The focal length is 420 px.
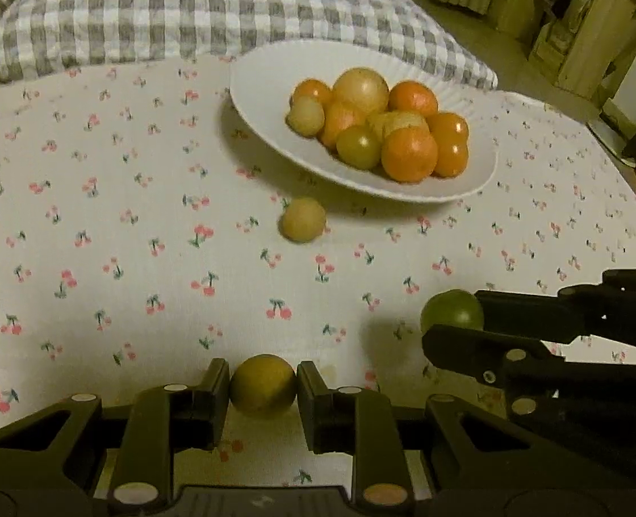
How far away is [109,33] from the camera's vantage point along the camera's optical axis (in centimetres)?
33.0

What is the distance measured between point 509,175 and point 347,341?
0.861ft

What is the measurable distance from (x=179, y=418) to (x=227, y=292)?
139mm

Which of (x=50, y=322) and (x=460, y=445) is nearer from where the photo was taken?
(x=460, y=445)

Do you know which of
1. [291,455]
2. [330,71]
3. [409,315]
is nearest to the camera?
[291,455]

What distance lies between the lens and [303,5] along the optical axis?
394 mm

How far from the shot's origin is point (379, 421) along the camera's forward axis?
0.289 ft

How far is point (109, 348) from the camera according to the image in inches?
7.72

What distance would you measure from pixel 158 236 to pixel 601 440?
243 mm

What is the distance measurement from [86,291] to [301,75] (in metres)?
0.248

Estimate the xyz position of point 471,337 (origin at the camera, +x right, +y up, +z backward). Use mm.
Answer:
(57, -28, -147)

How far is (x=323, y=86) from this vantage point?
0.309 meters

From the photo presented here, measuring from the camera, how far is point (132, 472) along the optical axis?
0.202 ft

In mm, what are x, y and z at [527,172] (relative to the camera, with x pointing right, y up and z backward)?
(219, 89, -395)

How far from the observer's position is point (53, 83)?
1.038 ft

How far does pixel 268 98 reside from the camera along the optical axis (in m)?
0.304

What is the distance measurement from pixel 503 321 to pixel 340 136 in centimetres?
16.5

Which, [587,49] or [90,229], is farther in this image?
[587,49]

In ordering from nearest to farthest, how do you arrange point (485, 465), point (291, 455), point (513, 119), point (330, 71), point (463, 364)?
point (485, 465), point (463, 364), point (291, 455), point (330, 71), point (513, 119)

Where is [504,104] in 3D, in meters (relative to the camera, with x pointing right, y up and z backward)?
(0.237, 0.190, -0.468)

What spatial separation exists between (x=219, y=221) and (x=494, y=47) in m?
2.067

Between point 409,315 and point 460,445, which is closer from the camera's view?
point 460,445

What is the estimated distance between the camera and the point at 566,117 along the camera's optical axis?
0.523 meters
